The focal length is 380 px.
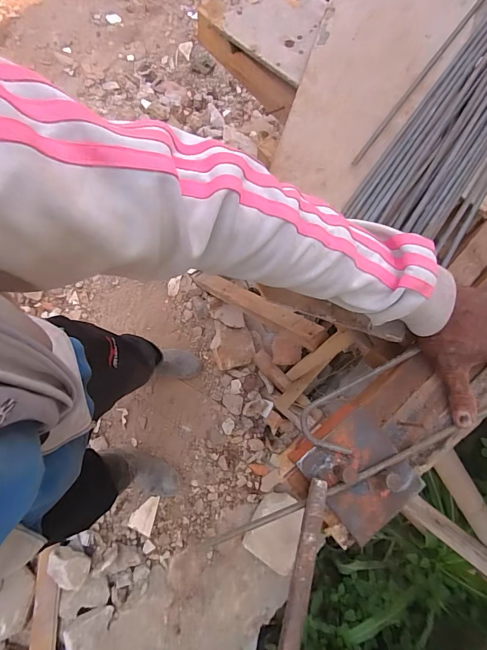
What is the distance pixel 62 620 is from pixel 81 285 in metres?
1.11

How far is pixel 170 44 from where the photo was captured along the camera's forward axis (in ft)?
6.18

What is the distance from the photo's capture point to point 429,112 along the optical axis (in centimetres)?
48.9

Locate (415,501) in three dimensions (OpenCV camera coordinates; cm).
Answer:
(46.1, 47.3, 102.3)

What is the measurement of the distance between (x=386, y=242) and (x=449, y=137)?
0.778 feet

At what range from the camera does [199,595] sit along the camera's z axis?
1216mm

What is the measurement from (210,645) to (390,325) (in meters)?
1.28

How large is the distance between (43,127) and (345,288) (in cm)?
24.6

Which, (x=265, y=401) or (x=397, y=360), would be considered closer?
(x=397, y=360)

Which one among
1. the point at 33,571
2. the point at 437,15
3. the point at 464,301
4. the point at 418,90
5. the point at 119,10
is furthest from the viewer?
the point at 119,10

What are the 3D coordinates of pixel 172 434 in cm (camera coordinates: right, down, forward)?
(-25.7, 39.4, 136.1)

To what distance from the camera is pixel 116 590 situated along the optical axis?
1229 millimetres

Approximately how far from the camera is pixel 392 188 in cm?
45.8

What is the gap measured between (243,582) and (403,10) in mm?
1464

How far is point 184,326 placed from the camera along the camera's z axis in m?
1.47

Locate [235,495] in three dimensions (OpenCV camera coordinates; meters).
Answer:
(-0.029, 0.586, 1.307)

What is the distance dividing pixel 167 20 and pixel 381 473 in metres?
2.29

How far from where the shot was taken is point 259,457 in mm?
1322

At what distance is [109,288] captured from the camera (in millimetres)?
1458

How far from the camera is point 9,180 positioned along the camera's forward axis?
0.17 metres

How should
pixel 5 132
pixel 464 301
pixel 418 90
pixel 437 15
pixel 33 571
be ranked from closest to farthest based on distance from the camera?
pixel 5 132
pixel 464 301
pixel 418 90
pixel 437 15
pixel 33 571

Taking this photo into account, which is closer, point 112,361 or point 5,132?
point 5,132

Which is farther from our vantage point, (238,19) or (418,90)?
(238,19)
